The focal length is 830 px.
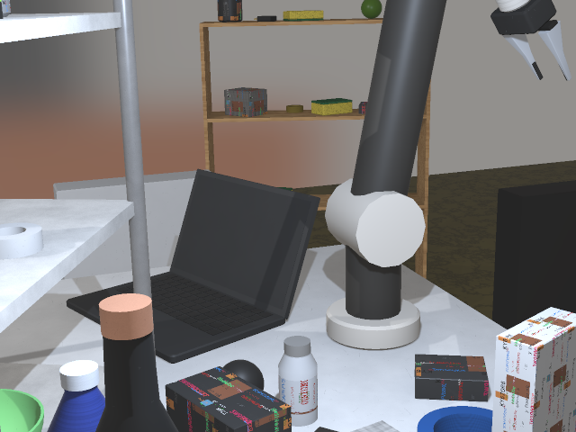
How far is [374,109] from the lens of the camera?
1.099 m

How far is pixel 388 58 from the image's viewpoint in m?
1.081

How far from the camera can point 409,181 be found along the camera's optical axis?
44.22 inches

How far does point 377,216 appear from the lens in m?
1.090

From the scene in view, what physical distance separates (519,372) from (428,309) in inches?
21.33

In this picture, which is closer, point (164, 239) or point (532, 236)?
point (164, 239)

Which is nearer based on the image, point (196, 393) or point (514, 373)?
point (514, 373)

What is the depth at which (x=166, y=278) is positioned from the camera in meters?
1.402

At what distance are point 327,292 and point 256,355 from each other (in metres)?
0.260

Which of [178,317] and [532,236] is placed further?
[532,236]

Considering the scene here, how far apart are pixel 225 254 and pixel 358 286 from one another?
0.935ft

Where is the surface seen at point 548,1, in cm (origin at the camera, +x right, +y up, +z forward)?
(35.0, 28.8, 112.0)

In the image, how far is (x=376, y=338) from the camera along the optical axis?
3.693ft

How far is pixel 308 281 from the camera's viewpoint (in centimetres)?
141.3

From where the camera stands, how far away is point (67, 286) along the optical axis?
55.57 inches

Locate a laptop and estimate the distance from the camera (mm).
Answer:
(224,266), 1342 mm

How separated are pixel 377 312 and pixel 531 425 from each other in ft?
1.380

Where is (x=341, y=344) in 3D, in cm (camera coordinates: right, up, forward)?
(7.4, -17.7, 115.3)
